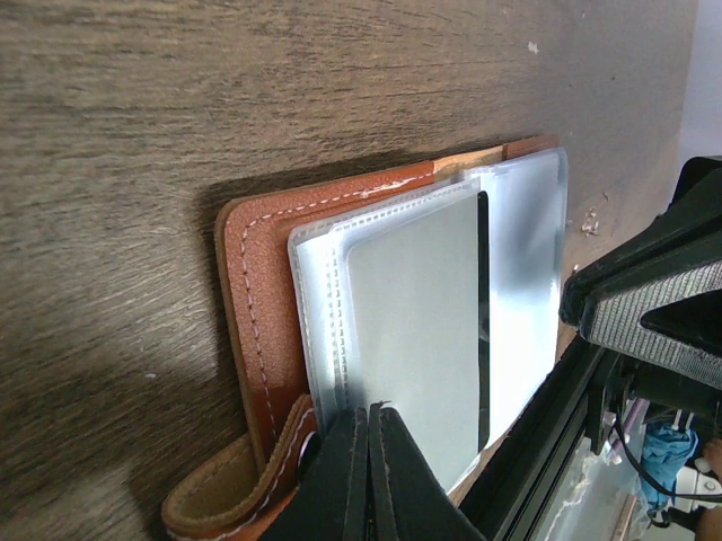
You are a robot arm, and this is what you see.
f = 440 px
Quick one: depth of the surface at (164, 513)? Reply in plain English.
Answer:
Estimated at 0.067 meters.
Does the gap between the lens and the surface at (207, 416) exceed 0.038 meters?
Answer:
Yes.
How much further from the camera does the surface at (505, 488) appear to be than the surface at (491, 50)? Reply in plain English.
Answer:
Estimated 0.087 meters.
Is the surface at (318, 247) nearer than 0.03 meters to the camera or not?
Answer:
No.
